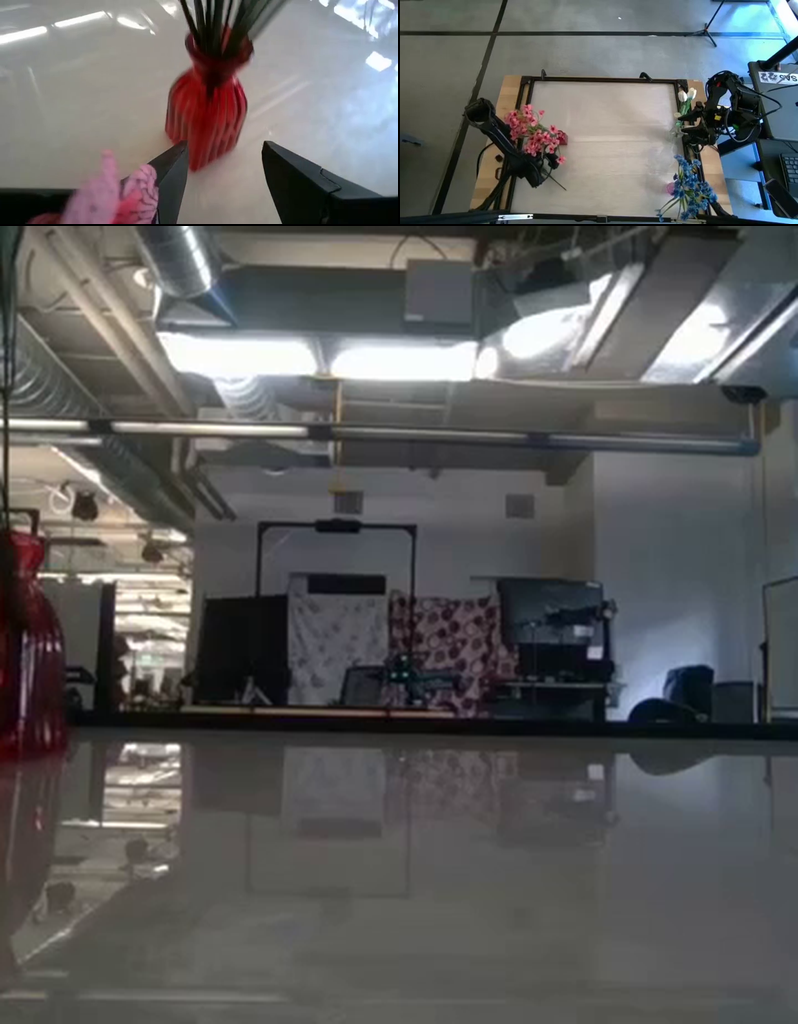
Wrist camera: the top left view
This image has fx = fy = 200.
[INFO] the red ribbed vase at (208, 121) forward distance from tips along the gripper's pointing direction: 3.1 centimeters
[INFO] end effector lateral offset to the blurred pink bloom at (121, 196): 3.0 centimeters left
